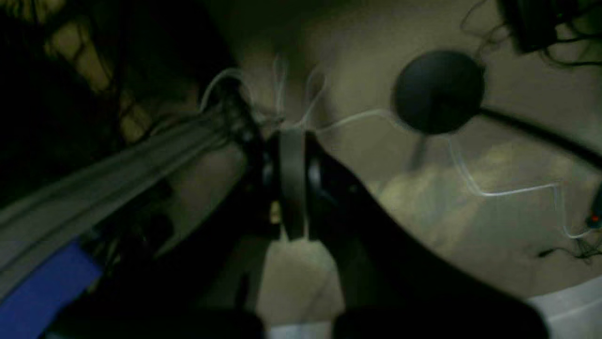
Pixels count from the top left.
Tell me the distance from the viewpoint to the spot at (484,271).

79.2 cm

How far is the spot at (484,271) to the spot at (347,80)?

72.1 cm

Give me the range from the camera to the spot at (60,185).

25.6 cm

